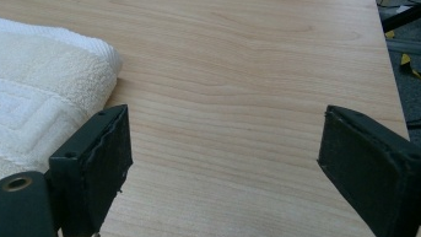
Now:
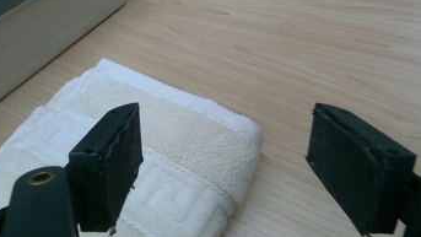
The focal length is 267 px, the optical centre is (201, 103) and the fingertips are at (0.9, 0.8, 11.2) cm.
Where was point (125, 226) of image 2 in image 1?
out of view
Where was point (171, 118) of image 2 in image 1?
[16, 46]
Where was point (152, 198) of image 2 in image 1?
out of view
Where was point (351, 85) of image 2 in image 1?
[213, 19]
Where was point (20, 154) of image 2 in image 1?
out of view
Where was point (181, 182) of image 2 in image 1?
[23, 97]
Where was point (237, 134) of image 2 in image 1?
[85, 51]
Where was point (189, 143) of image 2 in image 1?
[34, 63]
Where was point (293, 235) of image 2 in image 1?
[152, 138]
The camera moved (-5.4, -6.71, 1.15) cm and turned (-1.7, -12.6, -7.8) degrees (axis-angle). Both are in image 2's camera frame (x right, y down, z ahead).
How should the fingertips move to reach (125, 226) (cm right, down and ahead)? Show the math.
In image 1: out of view, so can't triangulate
Depth by eye ≈ 14.4 cm
Right of the camera = (x - centre x) · depth / focal length = (125 - 201) · 14.4 / 267 = -4.1 cm
Down from the camera = (y - centre y) · depth / focal length = (226 - 103) · 14.4 / 267 = 6.6 cm
Offset = (right, down, depth) - fingertips = (-4.1, 6.6, 14.4) - (0.9, 0.8, 11.2) = (-5.0, 5.8, 3.2) cm
Would closing now pinch that exact spot? no
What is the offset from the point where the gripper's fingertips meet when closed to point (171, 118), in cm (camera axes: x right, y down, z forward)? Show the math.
In image 1: (16, 46)
Lens distortion: small
Without the rotation = (16, 46) rotated by (1.7, 12.6, 7.8) degrees = (100, 26)
Parallax in y = 26 - 118 = -92 px
Pixels from centre = 26 - 103 = -77 px
Depth = (focal length · move down - pixels from centre · move ahead) / parallax = (267 · (-6.71) - (-77) · 1.15) / (-92) = (-1791.57 - (-88.55)) / (-92) = -1703.02 / (-92) = 18.5 cm
Right of the camera = (x - centre x) · depth / focal length = (171 - 201) · 18.5 / 267 = -2.1 cm
Down from the camera = (y - centre y) · depth / focal length = (118 - 103) · 18.5 / 267 = 1.0 cm
Offset = (right, down, depth) - fingertips = (-2.1, 1.0, 18.5) - (0.9, 0.8, 11.2) = (-3.0, 0.2, 7.3) cm
Would closing now pinch that exact spot? no
